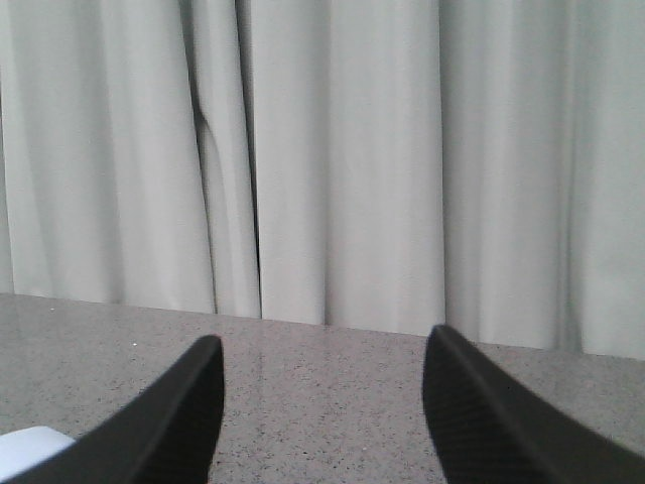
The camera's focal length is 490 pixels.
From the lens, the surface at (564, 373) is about 0.57 metres away.
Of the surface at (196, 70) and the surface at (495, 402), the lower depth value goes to the surface at (495, 402).
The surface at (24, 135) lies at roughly 0.75 metres from the camera.
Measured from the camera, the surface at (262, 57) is 0.65 metres away.
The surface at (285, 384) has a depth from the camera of 0.54 metres.
